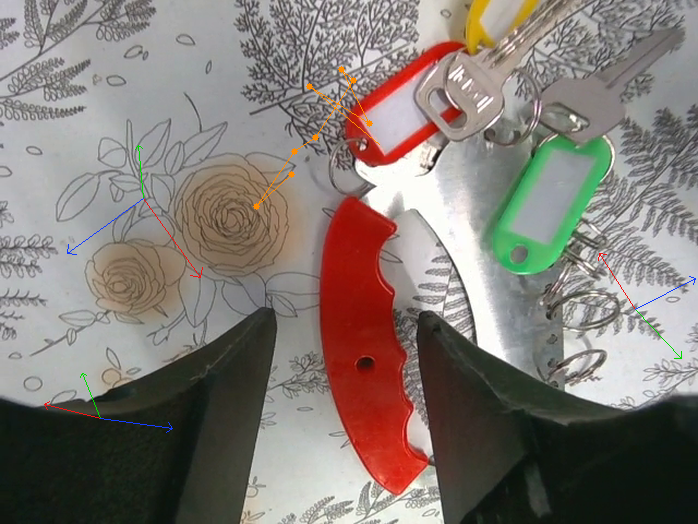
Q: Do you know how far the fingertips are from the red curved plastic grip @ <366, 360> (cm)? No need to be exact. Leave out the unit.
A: 2
